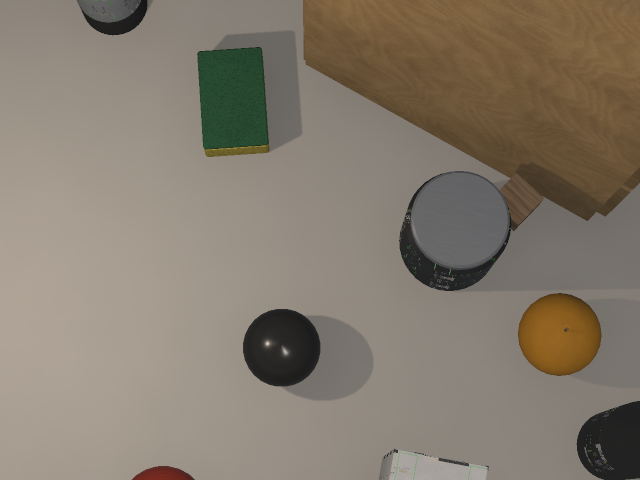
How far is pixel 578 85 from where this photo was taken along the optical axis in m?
1.13

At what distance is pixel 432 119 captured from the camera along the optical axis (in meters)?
1.42

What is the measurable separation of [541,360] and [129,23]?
18.49 inches

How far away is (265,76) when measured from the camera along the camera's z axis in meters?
1.48

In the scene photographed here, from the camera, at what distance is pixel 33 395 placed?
4.697ft

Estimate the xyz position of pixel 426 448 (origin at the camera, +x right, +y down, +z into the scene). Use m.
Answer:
(0.092, 0.181, 1.426)

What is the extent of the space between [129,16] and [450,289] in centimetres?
37.1

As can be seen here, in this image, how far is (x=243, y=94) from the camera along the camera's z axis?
4.718ft

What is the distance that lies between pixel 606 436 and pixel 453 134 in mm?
304

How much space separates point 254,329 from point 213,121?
0.19 metres

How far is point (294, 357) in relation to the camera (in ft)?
4.51

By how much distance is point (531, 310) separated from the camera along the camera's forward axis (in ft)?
4.59

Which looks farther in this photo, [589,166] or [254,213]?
[254,213]

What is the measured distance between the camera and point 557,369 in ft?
4.56

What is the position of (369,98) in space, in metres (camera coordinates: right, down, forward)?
(0.044, -0.127, 1.472)

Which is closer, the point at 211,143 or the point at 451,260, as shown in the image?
the point at 451,260
